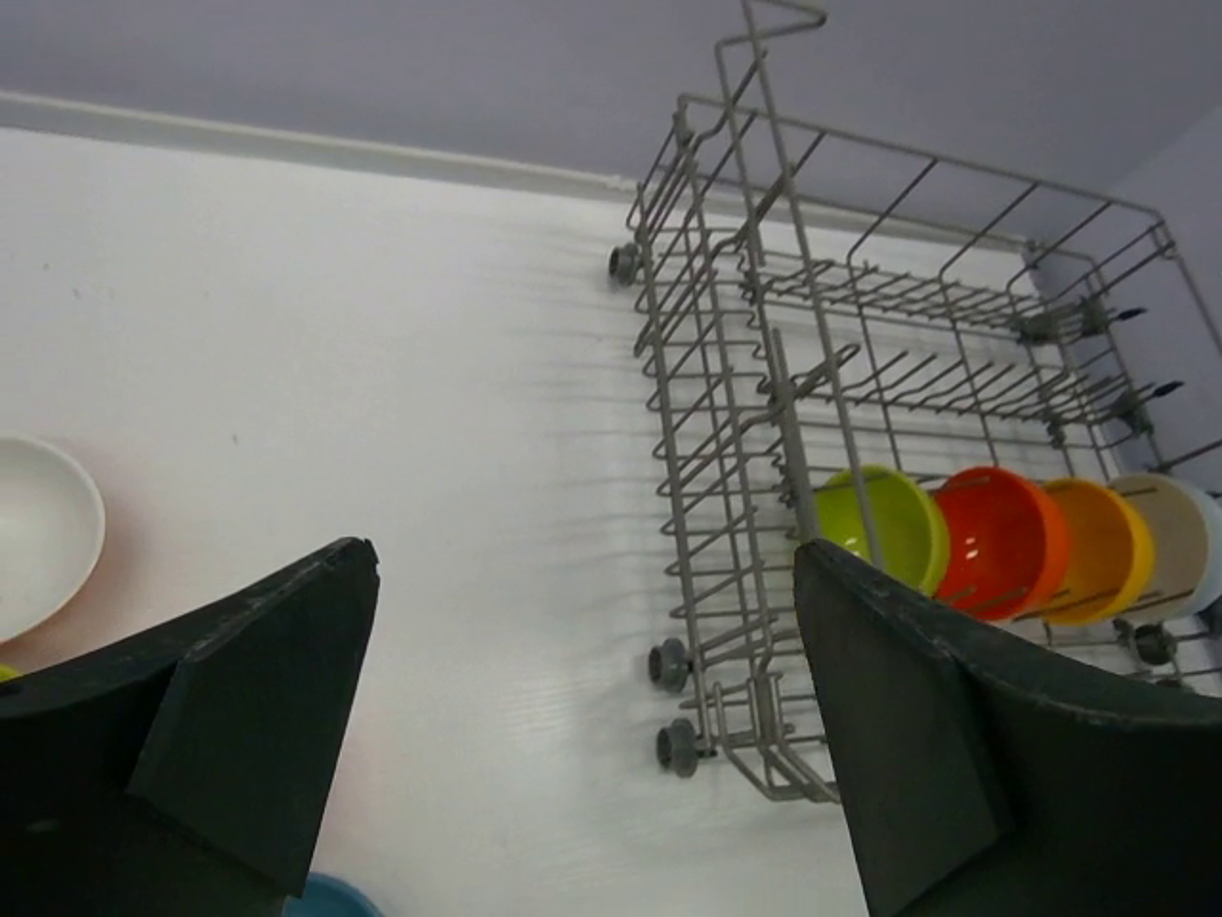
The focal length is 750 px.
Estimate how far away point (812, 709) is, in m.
0.512
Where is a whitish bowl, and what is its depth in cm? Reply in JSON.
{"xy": [1180, 545], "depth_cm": 54.8}
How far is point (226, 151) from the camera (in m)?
0.567
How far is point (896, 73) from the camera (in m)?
0.635
